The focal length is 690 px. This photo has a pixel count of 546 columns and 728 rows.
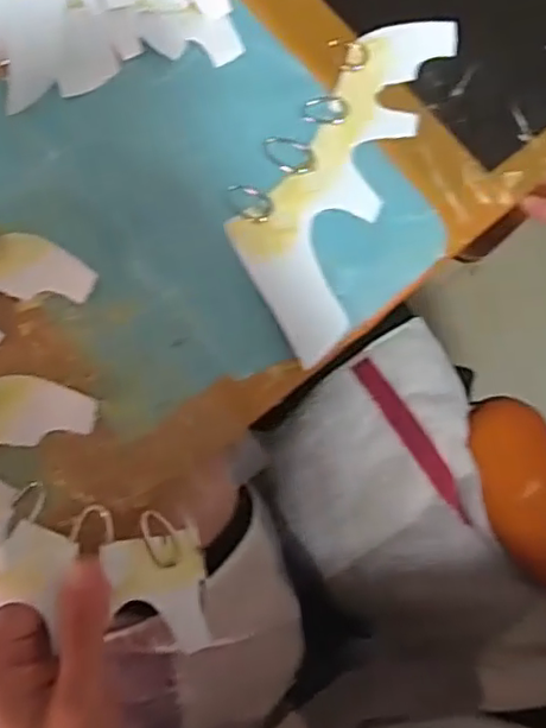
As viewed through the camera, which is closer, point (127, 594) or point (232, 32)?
point (127, 594)

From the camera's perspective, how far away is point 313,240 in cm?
41.7

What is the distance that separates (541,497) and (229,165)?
30.4 cm

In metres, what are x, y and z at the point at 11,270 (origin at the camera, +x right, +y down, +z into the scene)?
(-0.158, -0.057, 0.402)

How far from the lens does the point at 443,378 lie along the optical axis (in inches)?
20.02

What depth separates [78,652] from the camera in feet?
0.986

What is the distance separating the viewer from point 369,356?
19.48 inches

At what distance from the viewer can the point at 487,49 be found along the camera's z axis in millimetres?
443

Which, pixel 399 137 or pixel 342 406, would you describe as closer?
pixel 399 137

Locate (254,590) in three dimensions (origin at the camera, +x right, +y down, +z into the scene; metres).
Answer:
(-0.012, 0.139, 0.443)

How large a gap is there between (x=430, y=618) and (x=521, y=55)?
0.371 meters

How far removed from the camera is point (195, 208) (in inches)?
16.37

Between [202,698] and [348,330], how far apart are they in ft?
0.748

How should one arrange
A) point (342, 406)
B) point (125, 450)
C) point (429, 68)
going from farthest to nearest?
point (342, 406), point (429, 68), point (125, 450)

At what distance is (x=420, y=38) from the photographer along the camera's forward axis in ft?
1.424

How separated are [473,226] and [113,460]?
25.8 cm

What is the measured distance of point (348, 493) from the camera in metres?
0.488

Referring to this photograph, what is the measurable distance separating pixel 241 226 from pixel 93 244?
0.091 metres

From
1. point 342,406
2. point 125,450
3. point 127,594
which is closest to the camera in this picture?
point 127,594

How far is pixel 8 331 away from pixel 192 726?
0.823 feet

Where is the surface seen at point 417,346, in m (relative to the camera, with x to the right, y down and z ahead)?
(0.103, -0.014, 0.506)

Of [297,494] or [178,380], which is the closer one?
[178,380]

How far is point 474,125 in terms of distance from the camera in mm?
433
